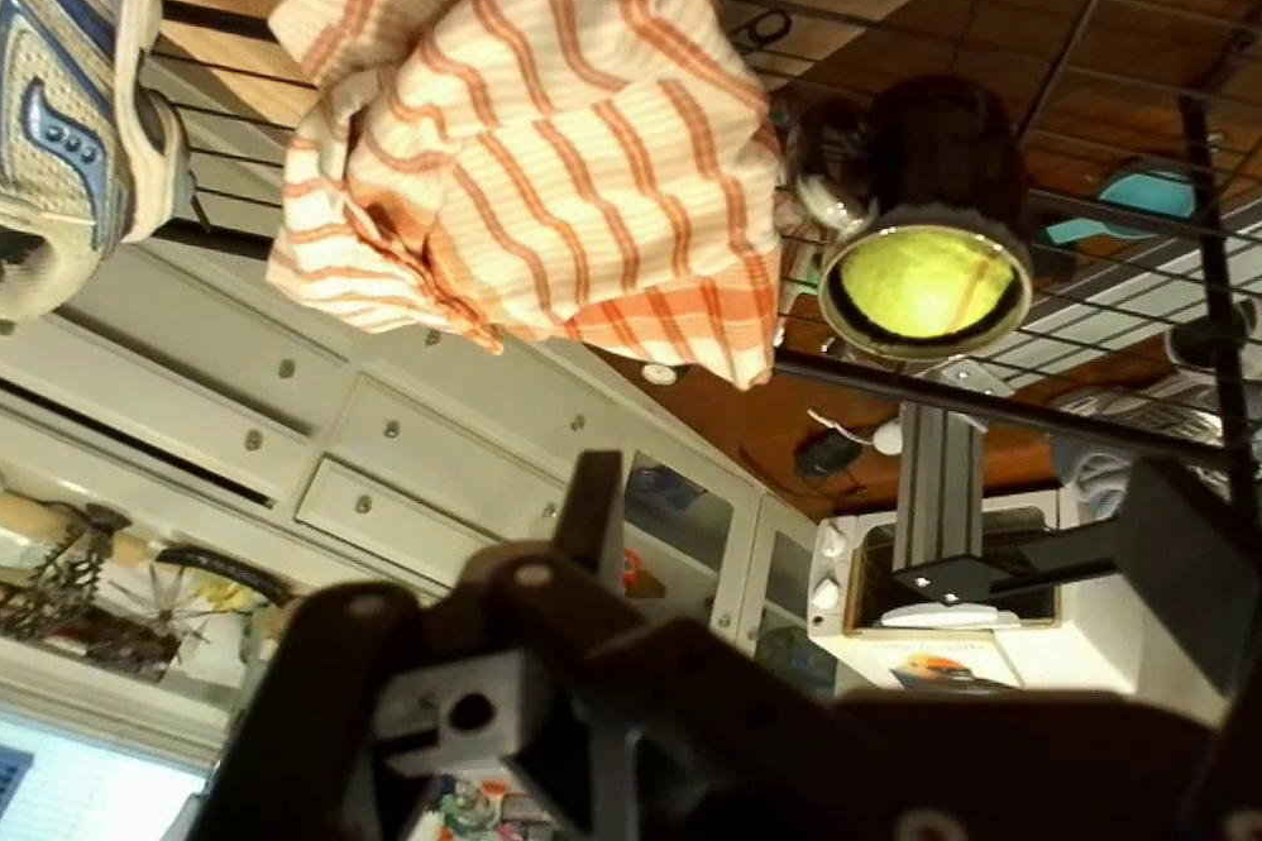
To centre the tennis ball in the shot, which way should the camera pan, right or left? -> Right.
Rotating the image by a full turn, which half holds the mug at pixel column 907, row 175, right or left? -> Right.
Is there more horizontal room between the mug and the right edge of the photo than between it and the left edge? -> No.
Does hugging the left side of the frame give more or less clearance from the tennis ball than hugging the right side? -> More.
